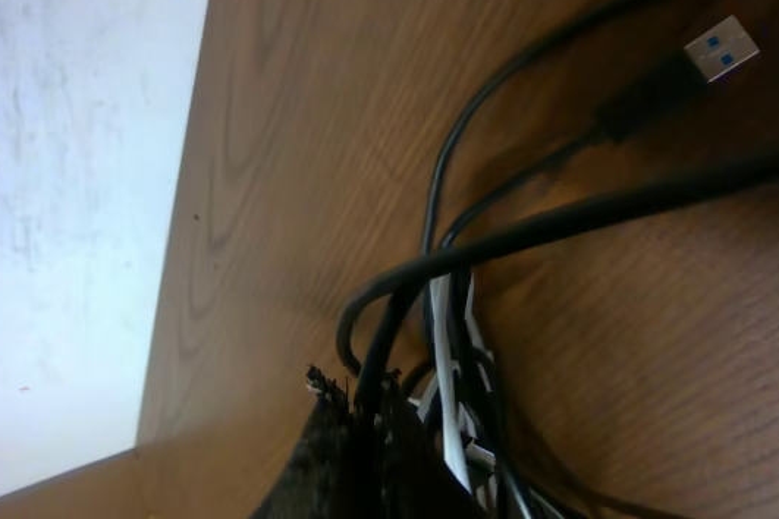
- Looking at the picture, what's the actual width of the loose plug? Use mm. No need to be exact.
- Roughly 15 millimeters
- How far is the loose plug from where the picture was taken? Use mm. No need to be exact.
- Roughly 132 millimeters
